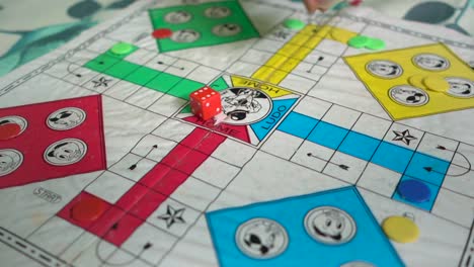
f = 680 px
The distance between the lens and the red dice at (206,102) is 38.5 cm.
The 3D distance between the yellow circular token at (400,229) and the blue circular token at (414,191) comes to 2.6 cm.
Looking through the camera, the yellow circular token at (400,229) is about 32.7 cm away.
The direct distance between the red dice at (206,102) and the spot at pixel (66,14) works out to 20.3 cm.
